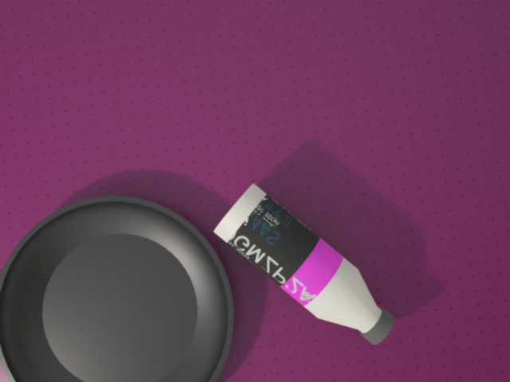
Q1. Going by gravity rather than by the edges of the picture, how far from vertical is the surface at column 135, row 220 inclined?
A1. Approximately 59°

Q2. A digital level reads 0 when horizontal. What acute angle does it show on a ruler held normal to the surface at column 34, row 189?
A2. Approximately 90°

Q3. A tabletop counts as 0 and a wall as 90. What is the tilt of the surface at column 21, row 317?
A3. Approximately 32°

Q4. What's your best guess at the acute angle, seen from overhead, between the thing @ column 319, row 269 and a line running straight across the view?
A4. Approximately 39°

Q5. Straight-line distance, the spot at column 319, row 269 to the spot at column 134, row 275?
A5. Approximately 174 mm

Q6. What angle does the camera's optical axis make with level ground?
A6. Approximately 88°

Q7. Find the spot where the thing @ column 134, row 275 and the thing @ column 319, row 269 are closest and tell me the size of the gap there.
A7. Approximately 10 mm

